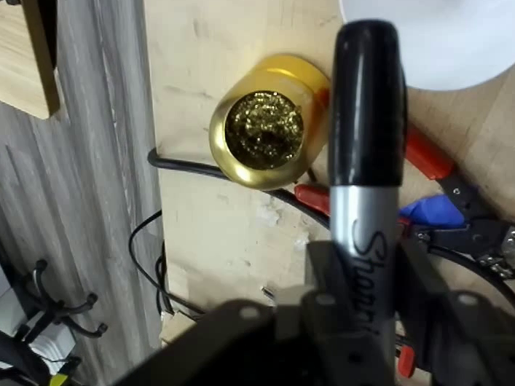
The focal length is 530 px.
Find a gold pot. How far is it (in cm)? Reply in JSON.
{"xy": [269, 126], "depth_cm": 30.7}
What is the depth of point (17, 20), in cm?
51.5
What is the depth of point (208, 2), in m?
0.331
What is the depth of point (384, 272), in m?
0.160
